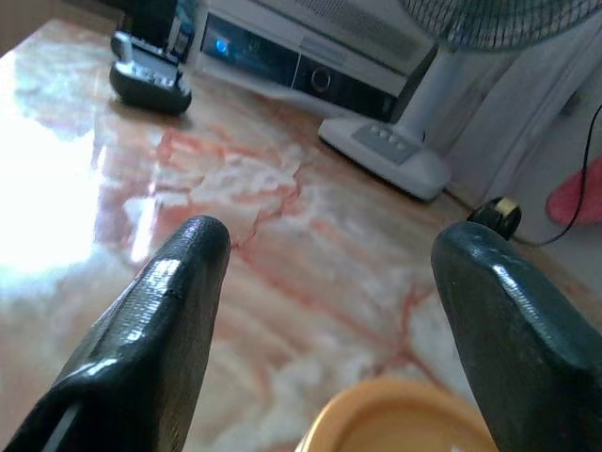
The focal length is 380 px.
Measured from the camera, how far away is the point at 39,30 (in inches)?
20.41

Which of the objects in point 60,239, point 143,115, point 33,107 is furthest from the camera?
point 143,115

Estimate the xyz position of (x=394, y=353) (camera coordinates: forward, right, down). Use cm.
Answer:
(25.7, 6.4, 8.7)

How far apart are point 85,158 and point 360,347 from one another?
0.25 meters

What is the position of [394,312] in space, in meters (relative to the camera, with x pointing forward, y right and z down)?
(0.300, 0.075, 0.068)

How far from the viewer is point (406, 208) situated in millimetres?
534

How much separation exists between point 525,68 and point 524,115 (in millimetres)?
98

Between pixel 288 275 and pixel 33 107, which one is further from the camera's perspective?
pixel 33 107

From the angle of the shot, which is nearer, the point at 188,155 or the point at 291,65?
the point at 188,155

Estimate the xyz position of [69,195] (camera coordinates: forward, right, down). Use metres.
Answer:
(0.251, -0.155, -0.021)

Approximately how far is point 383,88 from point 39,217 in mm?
873

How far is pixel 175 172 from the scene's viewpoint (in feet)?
1.10

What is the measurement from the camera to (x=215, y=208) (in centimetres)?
31.4

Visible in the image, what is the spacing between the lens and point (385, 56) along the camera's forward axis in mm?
899

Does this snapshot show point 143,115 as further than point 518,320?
Yes

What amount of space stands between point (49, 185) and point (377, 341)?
0.809 ft

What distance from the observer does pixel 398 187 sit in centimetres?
60.8

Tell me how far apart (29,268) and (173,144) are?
221 mm

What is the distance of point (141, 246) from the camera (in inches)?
9.41

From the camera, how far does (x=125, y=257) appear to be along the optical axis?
8.85 inches

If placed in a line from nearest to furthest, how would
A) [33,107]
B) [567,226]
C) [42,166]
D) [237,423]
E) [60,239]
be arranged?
[237,423]
[60,239]
[42,166]
[33,107]
[567,226]

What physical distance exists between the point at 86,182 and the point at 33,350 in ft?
0.48

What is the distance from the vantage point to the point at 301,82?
859 mm
